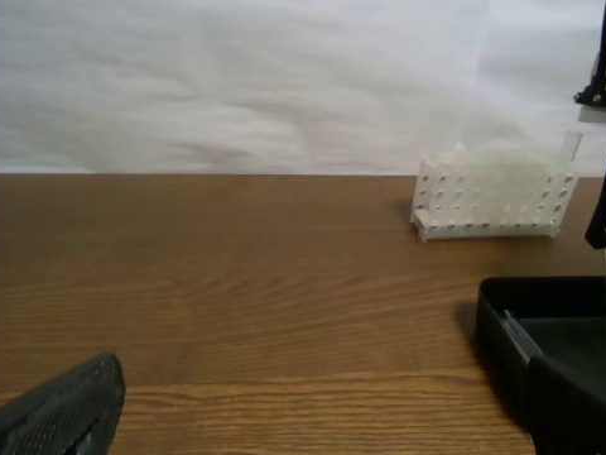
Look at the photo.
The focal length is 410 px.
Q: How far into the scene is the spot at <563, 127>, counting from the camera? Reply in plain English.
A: Measured from the camera, the spot at <563, 127> is 0.617 m away.
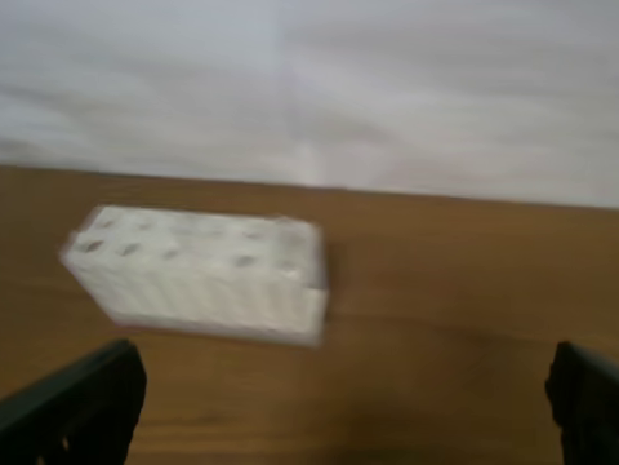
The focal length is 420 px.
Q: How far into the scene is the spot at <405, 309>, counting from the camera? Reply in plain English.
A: Measured from the camera, the spot at <405, 309> is 0.361 m away.
